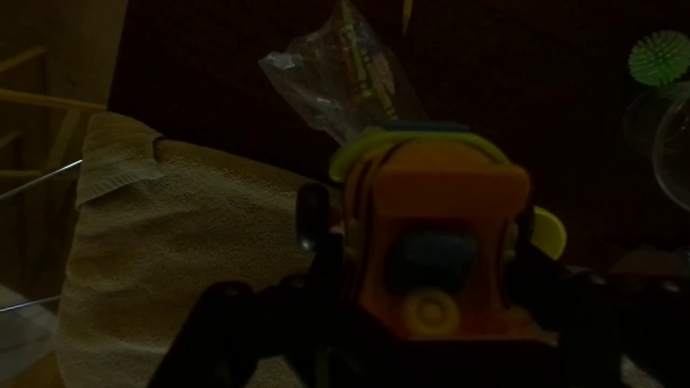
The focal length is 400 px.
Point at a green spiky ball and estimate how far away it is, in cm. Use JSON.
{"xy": [659, 57], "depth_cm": 29.3}
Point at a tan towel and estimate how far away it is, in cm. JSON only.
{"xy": [173, 242], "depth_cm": 48.2}
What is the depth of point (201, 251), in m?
0.47
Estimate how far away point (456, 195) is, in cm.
12.1
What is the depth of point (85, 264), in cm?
52.7
